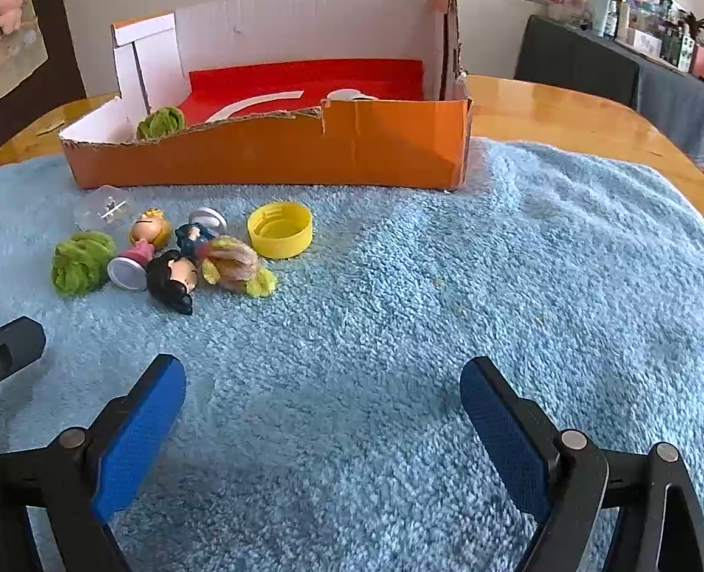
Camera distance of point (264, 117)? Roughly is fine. 0.16 m
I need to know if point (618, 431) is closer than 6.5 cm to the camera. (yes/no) no
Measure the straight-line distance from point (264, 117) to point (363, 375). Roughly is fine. 0.12 m
